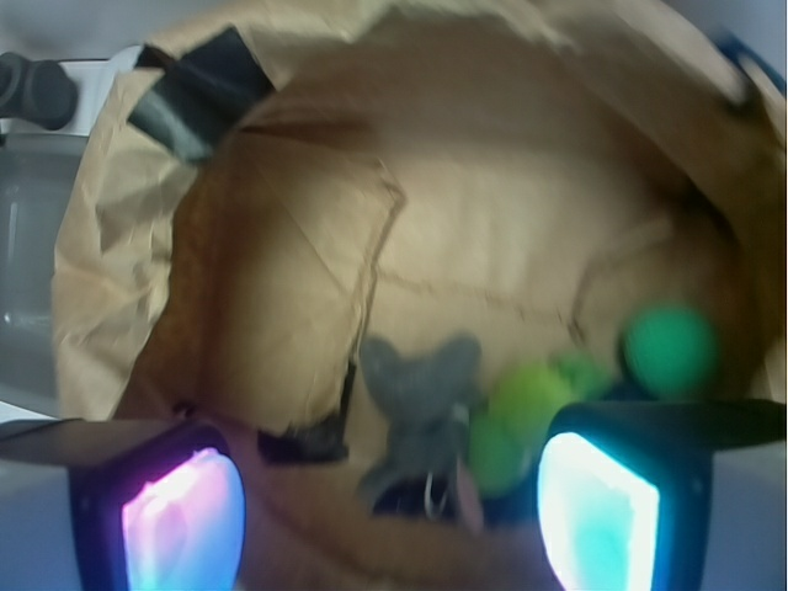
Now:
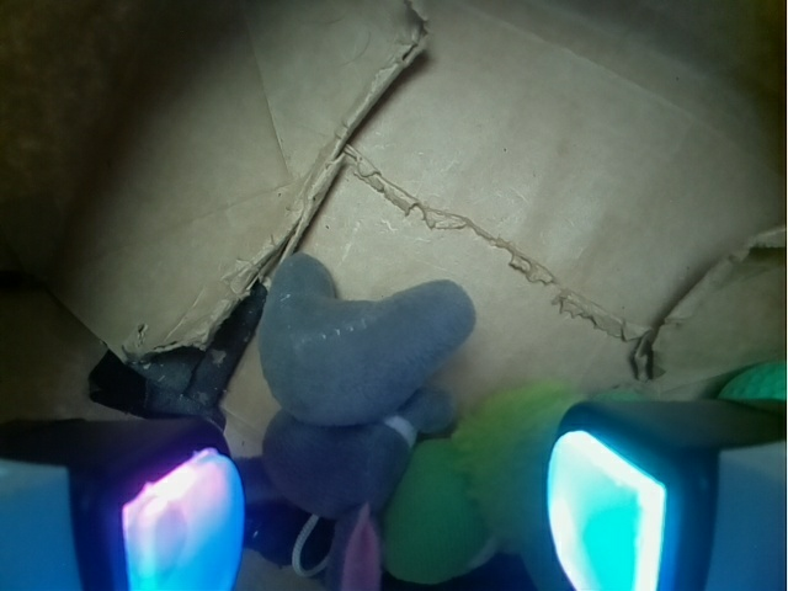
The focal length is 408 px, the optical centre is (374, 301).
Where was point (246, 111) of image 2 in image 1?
[304, 260]
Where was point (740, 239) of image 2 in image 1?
[610, 244]
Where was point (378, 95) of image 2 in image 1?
[381, 230]
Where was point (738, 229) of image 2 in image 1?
[607, 239]
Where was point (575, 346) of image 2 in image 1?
[538, 334]
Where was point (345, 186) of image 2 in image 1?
[380, 287]
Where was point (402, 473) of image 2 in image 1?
[470, 434]
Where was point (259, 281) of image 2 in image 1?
[350, 358]
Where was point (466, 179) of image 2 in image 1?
[446, 261]
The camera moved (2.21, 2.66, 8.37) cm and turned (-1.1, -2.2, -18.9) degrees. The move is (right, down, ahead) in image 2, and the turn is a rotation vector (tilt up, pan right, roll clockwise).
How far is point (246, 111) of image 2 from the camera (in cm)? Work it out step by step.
In image 1: (304, 260)
Lens distortion: small
With the camera's turn undone = (304, 260) rotated by (1.1, 2.2, 18.9) degrees = (338, 235)
Shift in y = 235 − 111 = 124 px
Pixels from centre = 235 − 301 = -66 px
Depth = (focal length × move down − pixels from centre × move ahead) / shift = (408 × 2.66 − (-66) × 8.37) / 124 = (1085.28 − (-552.42)) / 124 = 1637.7 / 124 = 13.2 cm
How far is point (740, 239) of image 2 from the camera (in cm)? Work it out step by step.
In image 1: (610, 244)
Lens distortion: too large to triangulate
Depth by eye ≈ 10.8 cm
